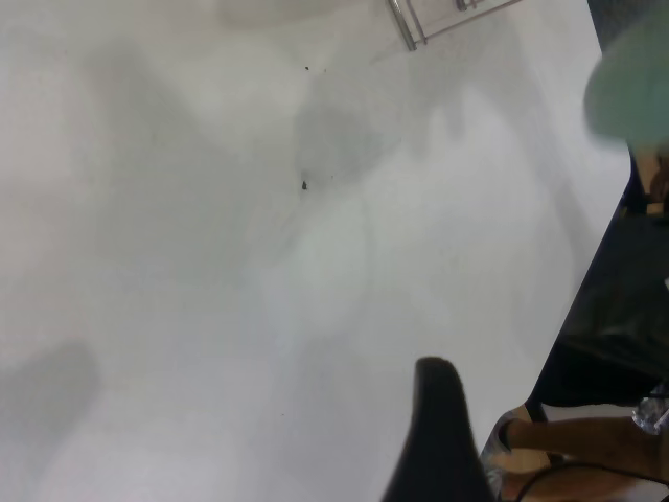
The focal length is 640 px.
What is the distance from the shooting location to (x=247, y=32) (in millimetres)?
316

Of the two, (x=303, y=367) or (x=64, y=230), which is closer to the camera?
(x=64, y=230)

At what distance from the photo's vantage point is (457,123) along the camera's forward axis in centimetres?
46.2

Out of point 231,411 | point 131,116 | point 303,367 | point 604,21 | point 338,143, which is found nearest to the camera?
point 131,116

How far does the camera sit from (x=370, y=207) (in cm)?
38.0

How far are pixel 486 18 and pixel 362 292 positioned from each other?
0.888ft

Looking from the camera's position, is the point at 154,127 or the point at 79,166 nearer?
the point at 79,166

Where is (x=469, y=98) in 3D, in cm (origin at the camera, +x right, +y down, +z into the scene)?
(9.5, -11.9, 47.8)

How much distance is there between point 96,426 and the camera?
24.5 cm

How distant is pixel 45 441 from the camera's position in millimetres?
230

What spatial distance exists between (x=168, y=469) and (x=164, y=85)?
16.3 cm

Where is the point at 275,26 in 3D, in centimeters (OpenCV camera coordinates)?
(-3.4, -11.9, 33.1)

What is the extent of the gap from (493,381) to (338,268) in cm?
18.8

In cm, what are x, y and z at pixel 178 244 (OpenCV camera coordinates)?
(-7.1, -0.6, 27.7)

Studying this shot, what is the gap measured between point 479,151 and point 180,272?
0.284 meters

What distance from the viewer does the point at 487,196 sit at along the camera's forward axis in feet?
1.604

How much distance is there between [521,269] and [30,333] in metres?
0.391

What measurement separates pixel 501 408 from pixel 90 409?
325 millimetres

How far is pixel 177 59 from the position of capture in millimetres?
284

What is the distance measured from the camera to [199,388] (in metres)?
0.281

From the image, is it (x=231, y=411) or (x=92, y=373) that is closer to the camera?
(x=92, y=373)

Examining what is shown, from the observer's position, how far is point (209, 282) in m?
0.288

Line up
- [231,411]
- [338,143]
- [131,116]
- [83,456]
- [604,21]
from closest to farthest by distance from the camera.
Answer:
1. [83,456]
2. [131,116]
3. [231,411]
4. [338,143]
5. [604,21]
